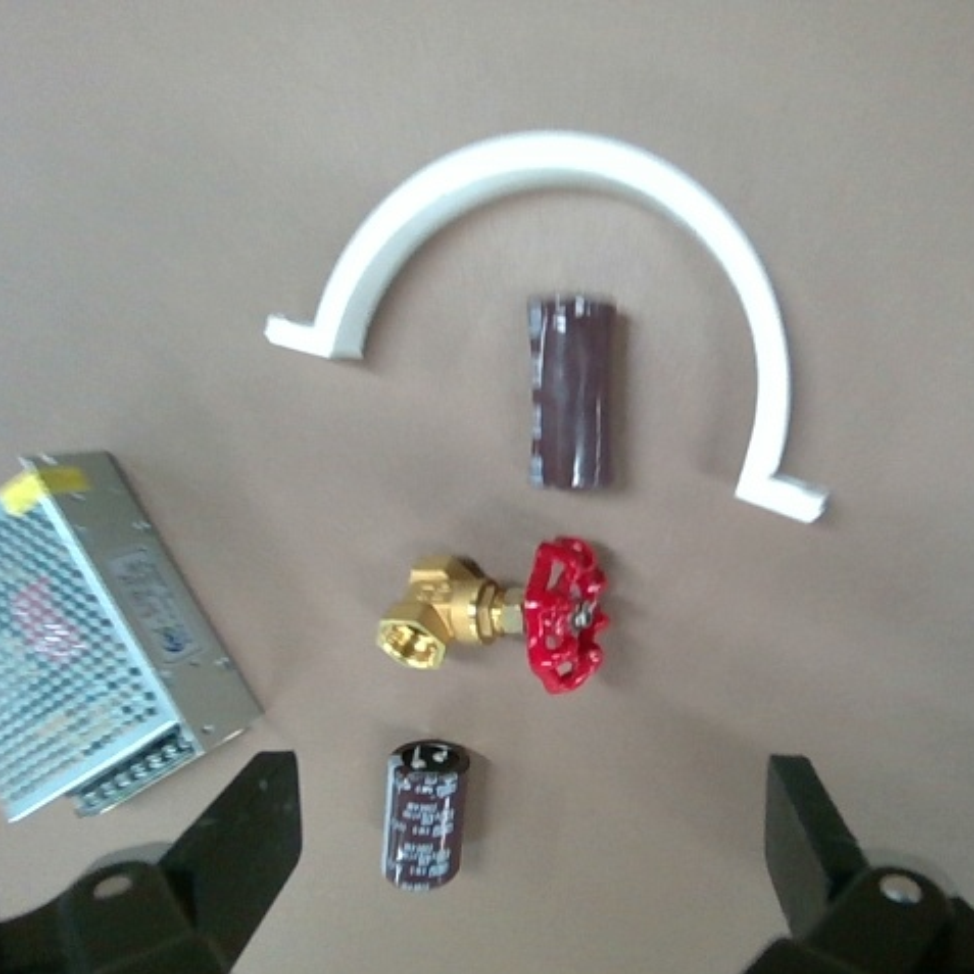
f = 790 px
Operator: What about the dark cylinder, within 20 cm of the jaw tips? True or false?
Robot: true
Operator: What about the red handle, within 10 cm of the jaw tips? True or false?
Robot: true
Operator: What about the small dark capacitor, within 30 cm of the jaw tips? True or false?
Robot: true
